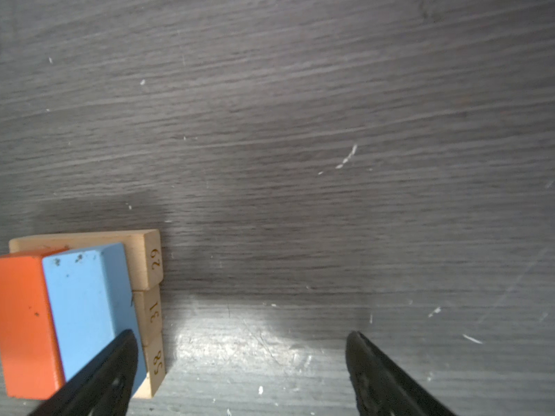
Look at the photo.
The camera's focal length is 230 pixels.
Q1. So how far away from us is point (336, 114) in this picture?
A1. It's roughly 10.4 cm from the lens.

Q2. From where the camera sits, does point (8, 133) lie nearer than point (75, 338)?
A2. no

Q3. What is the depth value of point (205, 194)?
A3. I'd estimate 10.9 cm.

